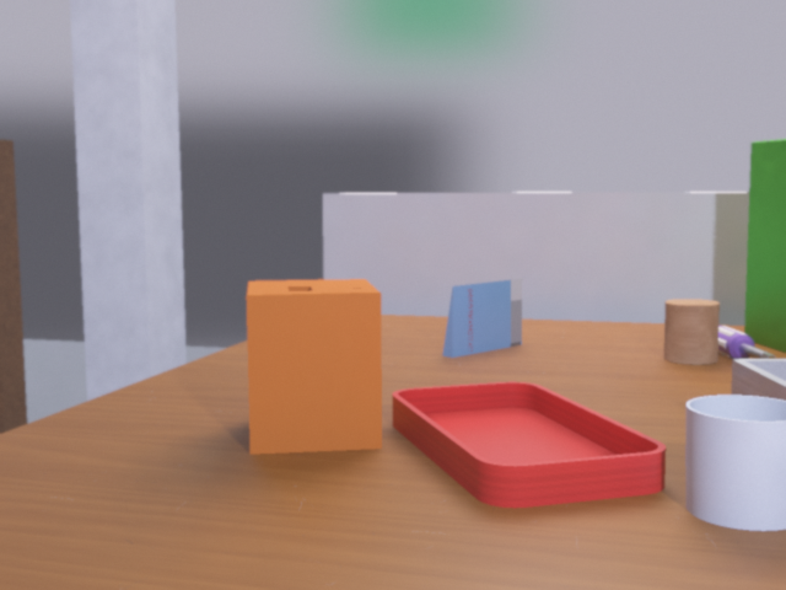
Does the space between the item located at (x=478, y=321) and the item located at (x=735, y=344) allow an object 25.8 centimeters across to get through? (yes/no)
No.

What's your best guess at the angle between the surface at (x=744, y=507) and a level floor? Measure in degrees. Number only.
88

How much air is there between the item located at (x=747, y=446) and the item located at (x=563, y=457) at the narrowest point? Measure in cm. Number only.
1.4

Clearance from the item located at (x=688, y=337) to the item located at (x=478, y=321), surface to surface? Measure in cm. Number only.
11.6

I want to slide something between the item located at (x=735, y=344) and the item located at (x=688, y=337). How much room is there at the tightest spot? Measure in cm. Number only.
0.5

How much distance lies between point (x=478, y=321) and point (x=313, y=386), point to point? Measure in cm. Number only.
29.4

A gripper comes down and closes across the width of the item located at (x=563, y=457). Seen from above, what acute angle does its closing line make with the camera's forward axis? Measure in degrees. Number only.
74

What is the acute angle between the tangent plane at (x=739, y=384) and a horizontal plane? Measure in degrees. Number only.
90

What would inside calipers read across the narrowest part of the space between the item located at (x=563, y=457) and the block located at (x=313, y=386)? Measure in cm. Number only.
1.1

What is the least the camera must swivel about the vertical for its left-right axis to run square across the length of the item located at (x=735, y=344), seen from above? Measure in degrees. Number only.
3

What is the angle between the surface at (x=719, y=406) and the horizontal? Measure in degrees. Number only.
90

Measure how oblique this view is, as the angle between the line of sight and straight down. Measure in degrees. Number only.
83

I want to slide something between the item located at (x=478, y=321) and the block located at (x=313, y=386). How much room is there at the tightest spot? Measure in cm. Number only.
19.3

